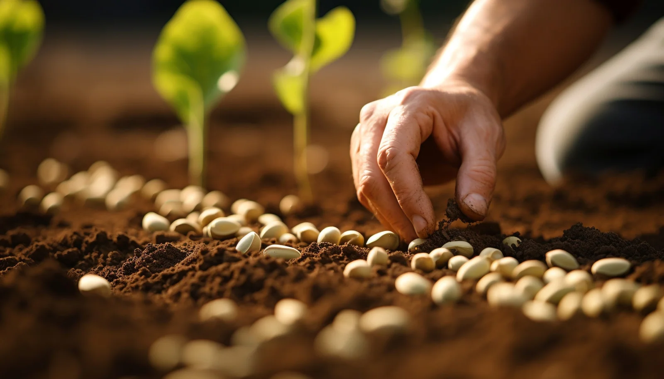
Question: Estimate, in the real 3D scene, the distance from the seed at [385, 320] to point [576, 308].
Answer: Somewhere around 80mm.

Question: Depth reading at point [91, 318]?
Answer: Somewhere near 300mm.

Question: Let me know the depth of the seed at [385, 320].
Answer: 294mm.

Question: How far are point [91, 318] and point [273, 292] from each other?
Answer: Around 76mm.

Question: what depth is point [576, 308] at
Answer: Roughly 315mm.

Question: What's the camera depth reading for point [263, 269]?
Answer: Close to 349mm.

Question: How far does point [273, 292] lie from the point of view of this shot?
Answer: Estimated at 336mm.

